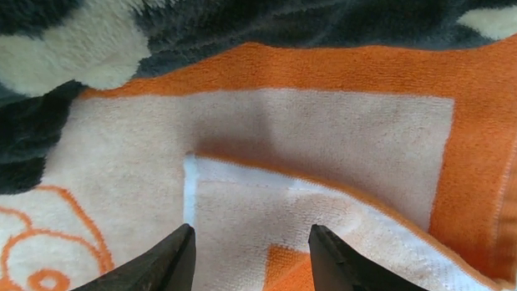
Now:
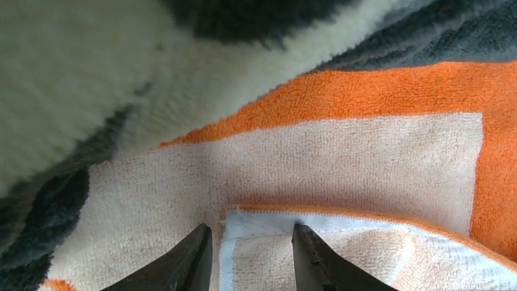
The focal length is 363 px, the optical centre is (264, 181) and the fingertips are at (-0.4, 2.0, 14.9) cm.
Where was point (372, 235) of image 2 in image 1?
[318, 198]
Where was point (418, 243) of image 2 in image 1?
[364, 214]
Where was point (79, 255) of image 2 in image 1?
[74, 172]
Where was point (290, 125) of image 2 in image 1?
[250, 90]
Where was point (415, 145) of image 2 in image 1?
[375, 123]
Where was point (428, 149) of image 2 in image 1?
[389, 128]
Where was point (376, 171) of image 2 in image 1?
[333, 142]
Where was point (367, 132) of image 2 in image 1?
[327, 104]
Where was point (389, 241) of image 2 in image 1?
[332, 206]
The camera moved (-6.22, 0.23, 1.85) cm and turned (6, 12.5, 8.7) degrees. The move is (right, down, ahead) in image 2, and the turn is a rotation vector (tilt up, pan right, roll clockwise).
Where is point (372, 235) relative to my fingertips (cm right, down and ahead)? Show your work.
In image 1: (318, 198)
Lens distortion: small
Without the rotation = (318, 198) rotated by (-6, -12.5, -8.7) degrees = (244, 234)
Shift in x = 244 - 372 = -128 px
Pixels from centre = 244 - 264 = -20 px
Depth = (focal length * move right - pixels from centre * move ahead) / shift = (363 * (-6.22) - (-20) * 1.85) / (-128) = (-2257.86 - (-37)) / (-128) = -2220.86 / (-128) = 17.4 cm
Right of the camera = (x - centre x) * depth / focal length = (372 - 264) * 17.4 / 363 = 5.2 cm
Down from the camera = (y - centre y) * depth / focal length = (235 - 181) * 17.4 / 363 = 2.6 cm
Offset = (right, down, depth) - fingertips = (5.2, 2.6, 17.4) - (-0.4, 2.0, 14.9) = (5.6, 0.6, 2.5) cm
Would closing now pinch that exact spot? no
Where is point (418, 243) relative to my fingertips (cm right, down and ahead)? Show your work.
In image 1: (364, 214)
Lens distortion: small
Without the rotation = (364, 214) rotated by (-6, -12.5, -8.7) degrees = (290, 242)
Shift in x = 290 - 418 = -128 px
Pixels from centre = 290 - 264 = 26 px
Depth = (focal length * move right - pixels from centre * move ahead) / shift = (363 * (-6.22) - 26 * 1.85) / (-128) = (-2257.86 - 48.1) / (-128) = -2305.96 / (-128) = 18.0 cm
Right of the camera = (x - centre x) * depth / focal length = (418 - 264) * 18.0 / 363 = 7.6 cm
Down from the camera = (y - centre y) * depth / focal length = (243 - 181) * 18.0 / 363 = 3.1 cm
Offset = (right, down, depth) - fingertips = (7.6, 3.1, 18.0) - (-0.4, 2.0, 14.9) = (8.0, 1.1, 3.1) cm
Would closing now pinch that exact spot? no
